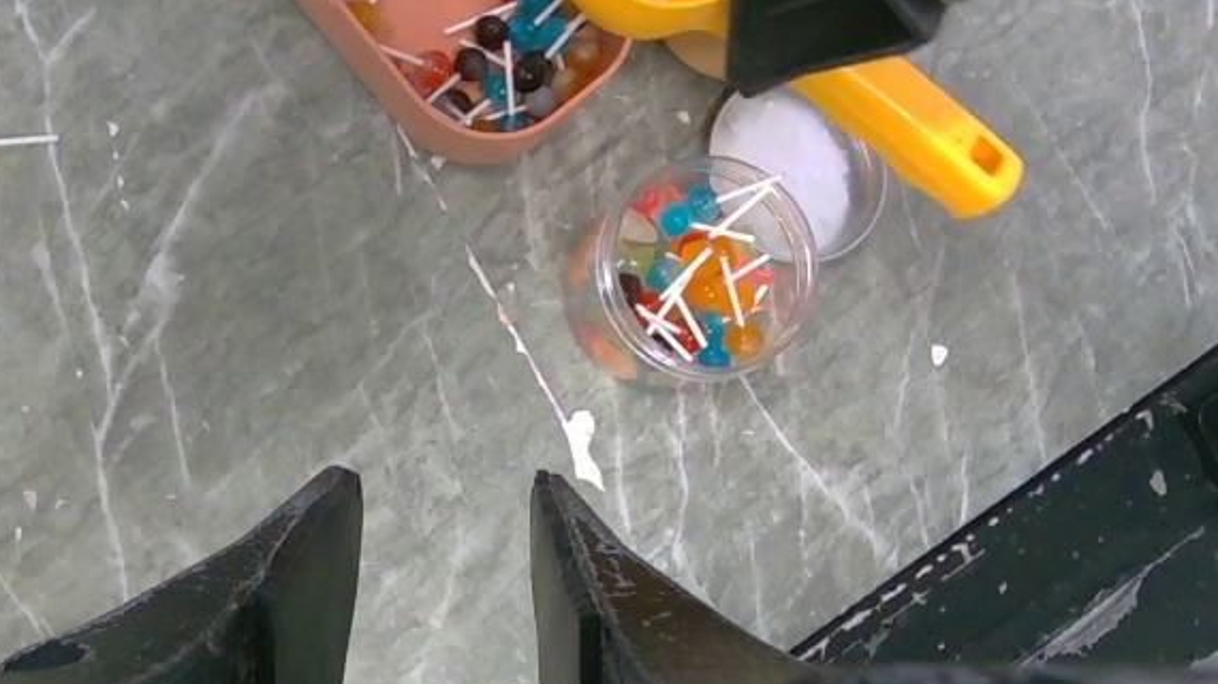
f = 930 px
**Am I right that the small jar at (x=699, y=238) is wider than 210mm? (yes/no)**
No

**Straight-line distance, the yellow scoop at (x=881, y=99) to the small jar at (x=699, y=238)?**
8.3cm

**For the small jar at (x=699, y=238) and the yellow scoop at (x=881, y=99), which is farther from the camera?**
The small jar

